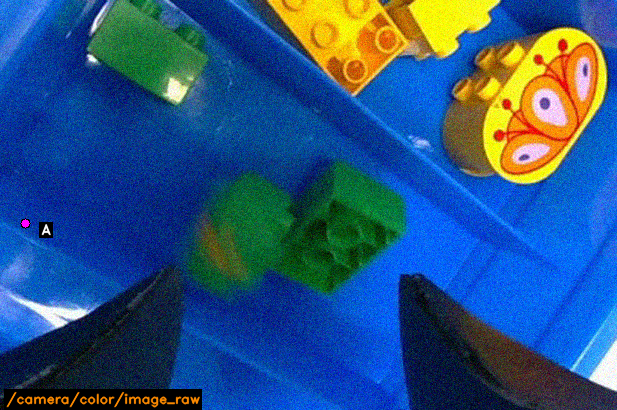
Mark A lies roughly 76 mm from the fingertips.
